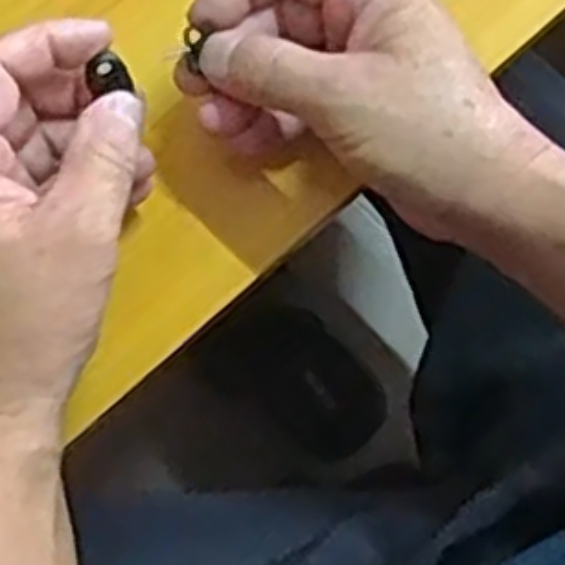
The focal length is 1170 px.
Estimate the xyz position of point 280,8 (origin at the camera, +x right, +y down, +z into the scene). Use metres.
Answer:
(-0.001, -0.100, 0.424)

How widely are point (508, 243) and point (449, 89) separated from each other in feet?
0.19

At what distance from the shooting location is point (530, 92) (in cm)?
60.4

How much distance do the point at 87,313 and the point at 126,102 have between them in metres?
0.08

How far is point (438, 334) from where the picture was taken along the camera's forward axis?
59.3 cm

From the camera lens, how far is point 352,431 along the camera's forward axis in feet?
3.10

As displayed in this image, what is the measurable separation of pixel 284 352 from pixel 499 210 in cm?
56.6

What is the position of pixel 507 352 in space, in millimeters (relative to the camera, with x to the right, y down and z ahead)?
(109, 34, 572)

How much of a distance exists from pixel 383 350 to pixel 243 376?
117mm

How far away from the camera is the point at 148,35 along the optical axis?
1.551 ft

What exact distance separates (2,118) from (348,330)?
602 millimetres

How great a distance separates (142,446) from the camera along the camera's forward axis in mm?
982

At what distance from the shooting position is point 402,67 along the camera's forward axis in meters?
0.38

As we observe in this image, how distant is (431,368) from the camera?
59.2 cm

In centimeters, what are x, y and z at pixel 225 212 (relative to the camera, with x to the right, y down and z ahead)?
(-2.2, -2.8, 46.4)

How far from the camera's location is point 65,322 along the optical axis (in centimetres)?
38.7

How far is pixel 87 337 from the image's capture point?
39.6 cm

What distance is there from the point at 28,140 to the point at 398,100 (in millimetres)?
139
